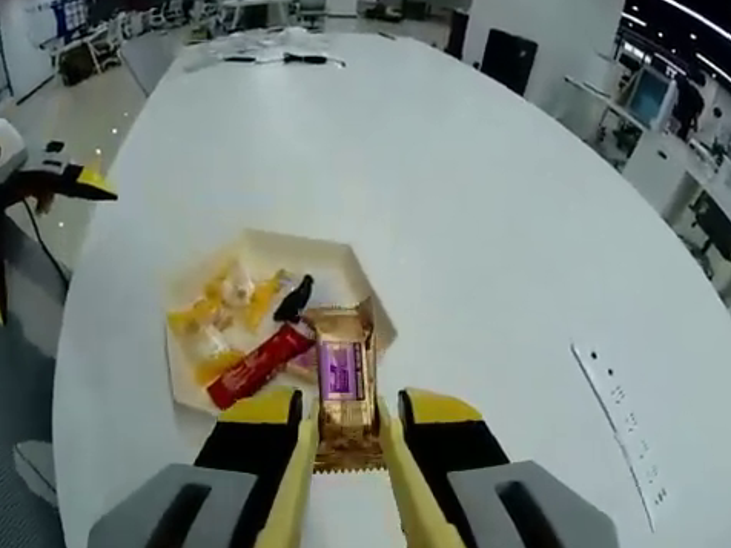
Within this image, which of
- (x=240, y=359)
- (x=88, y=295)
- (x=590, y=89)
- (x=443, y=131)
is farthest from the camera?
(x=590, y=89)

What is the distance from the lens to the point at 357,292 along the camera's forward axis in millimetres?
328

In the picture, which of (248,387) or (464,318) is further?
(464,318)

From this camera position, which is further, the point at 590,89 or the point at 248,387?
the point at 590,89

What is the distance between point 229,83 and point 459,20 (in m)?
3.079

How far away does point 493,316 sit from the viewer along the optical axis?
1.140 ft

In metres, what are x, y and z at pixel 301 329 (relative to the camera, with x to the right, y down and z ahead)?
(-0.058, 0.052, 0.293)

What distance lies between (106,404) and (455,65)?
1.438 m

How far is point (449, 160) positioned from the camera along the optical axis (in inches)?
21.67

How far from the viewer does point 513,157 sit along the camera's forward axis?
60.3 centimetres

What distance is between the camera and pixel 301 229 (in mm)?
398

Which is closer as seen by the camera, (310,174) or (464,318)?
(464,318)

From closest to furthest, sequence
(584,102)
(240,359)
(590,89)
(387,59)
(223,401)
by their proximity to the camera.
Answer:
1. (223,401)
2. (240,359)
3. (387,59)
4. (590,89)
5. (584,102)

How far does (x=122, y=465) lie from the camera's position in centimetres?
19.2

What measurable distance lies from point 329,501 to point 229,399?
4.65 inches

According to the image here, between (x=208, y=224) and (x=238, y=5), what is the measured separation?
5418 millimetres

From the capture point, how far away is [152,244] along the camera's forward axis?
13.81 inches

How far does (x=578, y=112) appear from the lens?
6.985ft

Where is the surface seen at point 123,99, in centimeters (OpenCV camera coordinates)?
(-283.9, -200.1, 259.7)

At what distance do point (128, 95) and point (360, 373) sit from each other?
170.20 inches

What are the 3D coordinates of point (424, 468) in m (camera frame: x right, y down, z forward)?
(0.015, 0.048, 0.069)

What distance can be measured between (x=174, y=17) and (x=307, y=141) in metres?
6.548

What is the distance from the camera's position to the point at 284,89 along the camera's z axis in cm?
69.7
